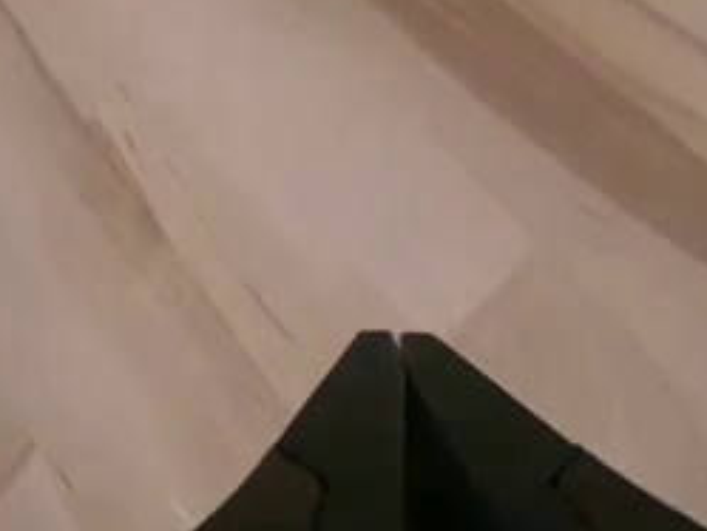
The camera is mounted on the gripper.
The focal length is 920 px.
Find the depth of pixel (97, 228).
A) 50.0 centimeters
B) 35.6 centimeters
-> B
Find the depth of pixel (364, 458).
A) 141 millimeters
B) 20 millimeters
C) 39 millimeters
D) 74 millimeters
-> D
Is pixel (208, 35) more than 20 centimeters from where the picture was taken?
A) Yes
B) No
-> A
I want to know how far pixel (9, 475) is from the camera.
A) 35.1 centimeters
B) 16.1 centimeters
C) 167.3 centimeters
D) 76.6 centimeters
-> A
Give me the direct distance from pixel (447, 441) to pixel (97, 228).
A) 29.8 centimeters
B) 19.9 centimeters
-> A
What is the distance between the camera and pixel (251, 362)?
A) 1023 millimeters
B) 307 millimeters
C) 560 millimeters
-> B
